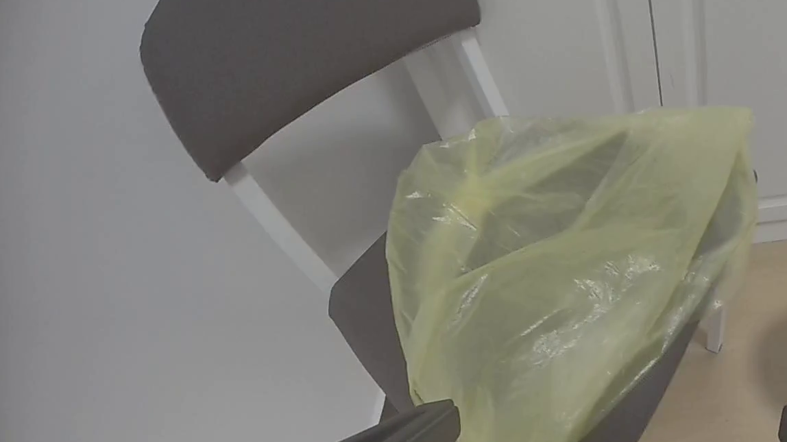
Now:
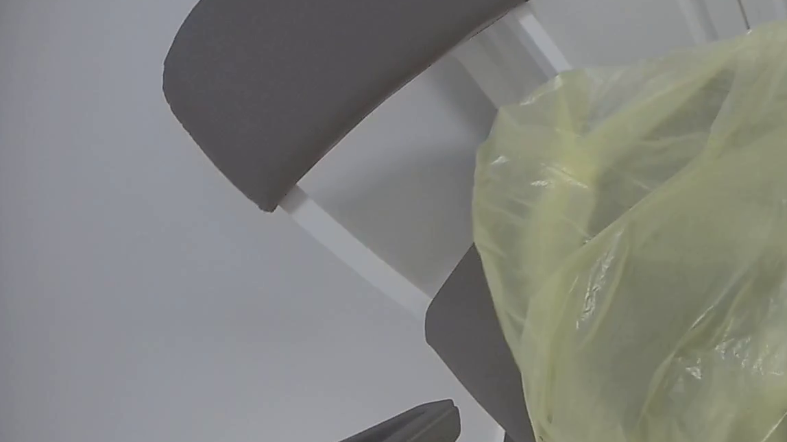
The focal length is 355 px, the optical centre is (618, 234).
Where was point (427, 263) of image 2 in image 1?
[341, 243]
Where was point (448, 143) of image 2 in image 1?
[382, 129]
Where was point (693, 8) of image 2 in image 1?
[616, 65]
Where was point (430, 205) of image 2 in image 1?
[348, 181]
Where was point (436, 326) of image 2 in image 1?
[339, 303]
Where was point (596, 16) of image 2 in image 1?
[531, 52]
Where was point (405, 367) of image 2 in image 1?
[301, 332]
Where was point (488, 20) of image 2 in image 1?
[434, 40]
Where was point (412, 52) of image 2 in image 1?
[361, 61]
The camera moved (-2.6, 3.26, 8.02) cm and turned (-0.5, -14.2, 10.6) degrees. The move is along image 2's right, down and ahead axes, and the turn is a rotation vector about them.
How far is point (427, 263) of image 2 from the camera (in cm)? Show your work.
Match in image 1: (341, 243)
Lens distortion: too large to triangulate
Depth by eye ~ 59.5 cm
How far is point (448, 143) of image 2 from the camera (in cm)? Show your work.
Match in image 1: (382, 129)
Lens distortion: too large to triangulate
Depth by eye ~ 68.2 cm
